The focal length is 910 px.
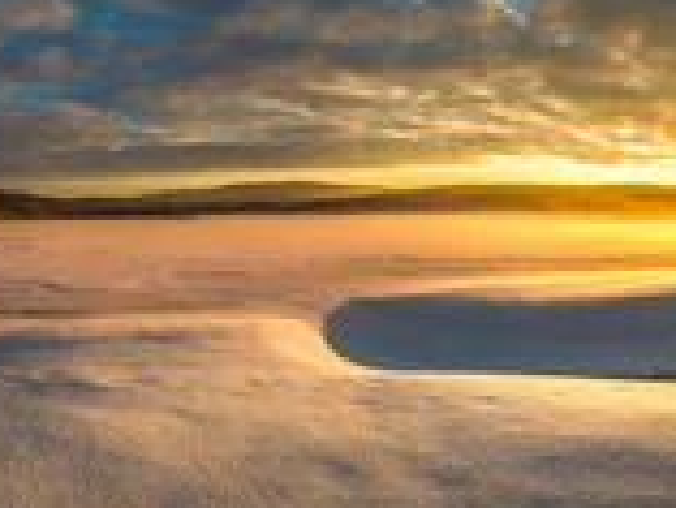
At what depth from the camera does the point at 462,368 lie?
1722cm

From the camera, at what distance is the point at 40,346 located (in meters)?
15.3

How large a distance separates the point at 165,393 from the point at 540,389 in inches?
173

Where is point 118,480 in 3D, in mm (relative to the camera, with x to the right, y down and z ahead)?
(-1660, 1922, 8722)

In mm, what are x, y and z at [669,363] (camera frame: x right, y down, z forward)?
(6339, 2117, 16371)

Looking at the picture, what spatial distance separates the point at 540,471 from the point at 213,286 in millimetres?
21835

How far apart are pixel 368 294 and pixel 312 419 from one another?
46.2ft

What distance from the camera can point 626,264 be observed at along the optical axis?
1282 inches

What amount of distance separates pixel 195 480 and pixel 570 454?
331 cm

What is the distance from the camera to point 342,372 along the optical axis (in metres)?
13.2

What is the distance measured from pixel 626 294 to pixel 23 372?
12715 millimetres

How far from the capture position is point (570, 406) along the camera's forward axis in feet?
33.6

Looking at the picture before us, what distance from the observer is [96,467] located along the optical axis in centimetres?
903

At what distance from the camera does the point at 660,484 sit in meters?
7.57

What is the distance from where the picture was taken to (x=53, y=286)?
31.3m

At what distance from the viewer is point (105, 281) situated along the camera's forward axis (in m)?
32.2

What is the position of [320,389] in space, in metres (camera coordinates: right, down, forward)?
(-0.02, 1.65, 11.69)
